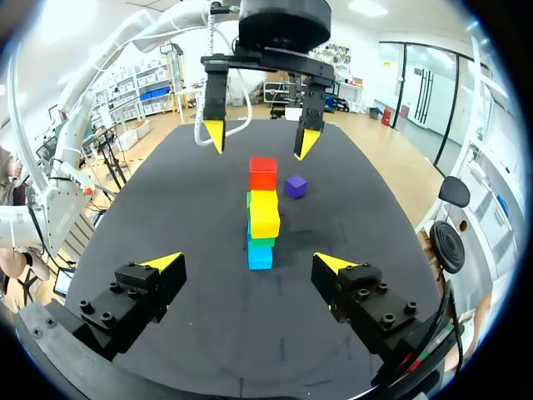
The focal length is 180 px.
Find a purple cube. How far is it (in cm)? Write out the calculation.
Location: (295, 183)
Endpoints: (296, 175), (296, 198)
Size in the image = 198 − 175 = 23 px
Physical size ≈ 4.5 cm
Depth = focal length × physical size / size in the image = 180 × 4.5 / 23 = 35.2 cm
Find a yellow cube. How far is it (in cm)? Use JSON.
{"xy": [265, 221], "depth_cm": 18.1}
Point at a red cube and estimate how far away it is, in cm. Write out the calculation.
Location: (263, 168)
Endpoints: (263, 157), (263, 189)
Size in the image = 189 − 157 = 32 px
Physical size ≈ 3.9 cm
Depth = focal length × physical size / size in the image = 180 × 3.9 / 32 = 21.9 cm
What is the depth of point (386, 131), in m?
2.873
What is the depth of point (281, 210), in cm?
31.0
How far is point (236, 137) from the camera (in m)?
0.542
